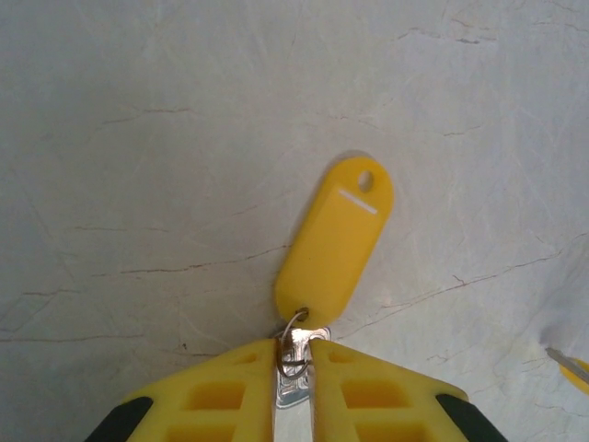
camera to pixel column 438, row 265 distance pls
That's 4.8 in.
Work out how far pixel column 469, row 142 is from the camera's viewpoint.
Roughly 4.6 in.
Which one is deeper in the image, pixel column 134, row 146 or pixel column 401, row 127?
Pixel column 401, row 127 sits farther back.
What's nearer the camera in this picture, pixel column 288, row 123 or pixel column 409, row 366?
It's pixel column 288, row 123.
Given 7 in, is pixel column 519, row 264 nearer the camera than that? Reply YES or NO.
YES.
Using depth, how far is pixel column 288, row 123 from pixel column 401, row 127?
Best guess: 1.4 in.
